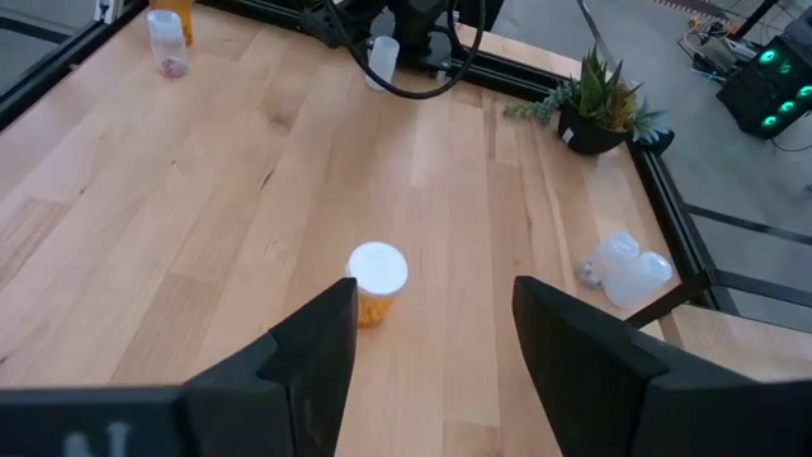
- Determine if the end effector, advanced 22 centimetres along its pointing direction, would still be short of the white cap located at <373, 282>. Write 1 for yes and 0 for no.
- 0
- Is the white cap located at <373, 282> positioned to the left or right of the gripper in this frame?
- left
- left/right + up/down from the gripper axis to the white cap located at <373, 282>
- left: 3.3 centimetres; down: 8.6 centimetres
